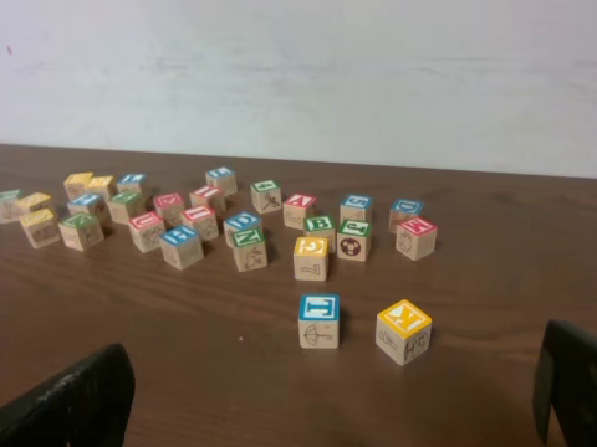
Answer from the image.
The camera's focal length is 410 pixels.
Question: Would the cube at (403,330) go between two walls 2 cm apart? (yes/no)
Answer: No

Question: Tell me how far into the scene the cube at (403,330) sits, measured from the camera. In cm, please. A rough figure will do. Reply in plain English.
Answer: From the lens, the cube at (403,330) is about 29 cm away.

